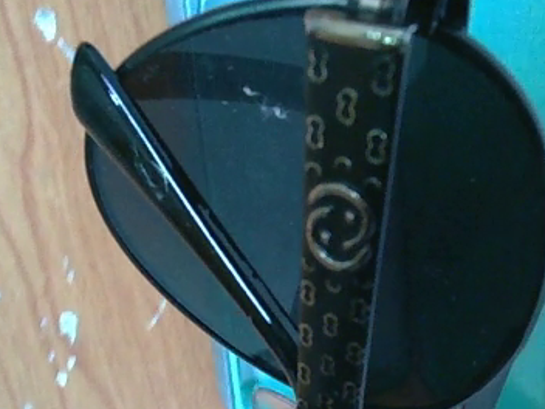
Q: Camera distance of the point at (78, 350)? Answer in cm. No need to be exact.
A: Roughly 18 cm.
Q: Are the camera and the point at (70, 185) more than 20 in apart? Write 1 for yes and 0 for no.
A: 0
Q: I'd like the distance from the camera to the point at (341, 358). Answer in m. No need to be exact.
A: Roughly 0.06 m.
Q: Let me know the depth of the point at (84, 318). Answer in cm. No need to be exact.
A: Roughly 18 cm.
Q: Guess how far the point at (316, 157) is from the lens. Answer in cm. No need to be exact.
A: Roughly 5 cm.
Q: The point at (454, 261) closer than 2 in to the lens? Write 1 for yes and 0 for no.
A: 0
